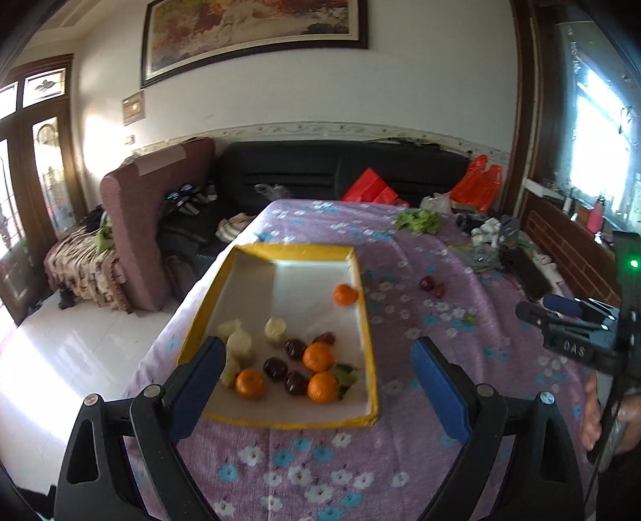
Q1. At what distance from the camera does the point at column 324, row 434 appear?
A. 22.1 in
B. 13.9 in
C. 5.5 in
D. 8.7 in
A1. D. 8.7 in

Q2. At what distance from the camera does the yellow tray near column 371, row 361 appear?
A. 10.3 in
B. 3.3 in
C. 18.1 in
D. 5.8 in
A2. A. 10.3 in

Q3. At what distance from the camera does the point at column 357, row 320 appear?
A. 28.7 in
B. 20.0 in
C. 13.9 in
D. 41.1 in
A3. C. 13.9 in

Q4. At what distance from the camera does the point at column 241, row 263 appear?
A. 8.4 in
B. 4.0 in
C. 17.7 in
D. 1.9 in
A4. C. 17.7 in

Q5. At what distance from the camera does the point at column 191, row 235 appear?
A. 44.9 in
B. 9.8 in
C. 96.2 in
D. 20.9 in
A5. A. 44.9 in

Q6. At what distance from the camera does the point at column 168, row 201 appear?
A. 45.4 in
B. 84.5 in
A6. A. 45.4 in

Q7. In this picture, how far from the camera is the point at column 513, row 332?
A. 12.7 in
B. 7.0 in
A7. A. 12.7 in

